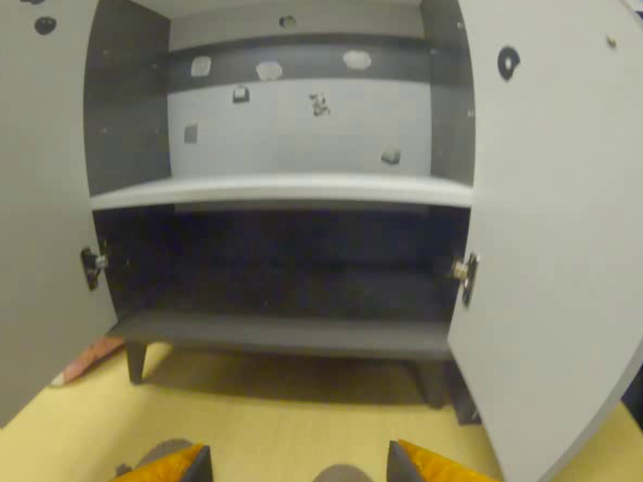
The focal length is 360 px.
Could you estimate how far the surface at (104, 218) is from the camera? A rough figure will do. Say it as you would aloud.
thirty-nine centimetres

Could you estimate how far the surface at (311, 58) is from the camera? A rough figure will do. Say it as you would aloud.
fifty-six centimetres

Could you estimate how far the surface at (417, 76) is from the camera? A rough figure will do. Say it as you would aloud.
fifty-five centimetres

